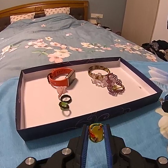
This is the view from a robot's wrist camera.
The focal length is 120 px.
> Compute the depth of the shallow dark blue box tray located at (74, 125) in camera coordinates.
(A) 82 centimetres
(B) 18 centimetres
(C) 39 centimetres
B
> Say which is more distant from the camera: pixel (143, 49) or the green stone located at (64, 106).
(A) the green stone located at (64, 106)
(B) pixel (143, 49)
B
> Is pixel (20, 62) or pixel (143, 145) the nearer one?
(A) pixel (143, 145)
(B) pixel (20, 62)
A
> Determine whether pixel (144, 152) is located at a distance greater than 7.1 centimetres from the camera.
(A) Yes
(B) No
A
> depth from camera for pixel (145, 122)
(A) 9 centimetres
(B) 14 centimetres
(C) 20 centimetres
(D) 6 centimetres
C
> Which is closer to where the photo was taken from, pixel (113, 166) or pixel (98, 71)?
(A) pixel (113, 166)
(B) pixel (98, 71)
A
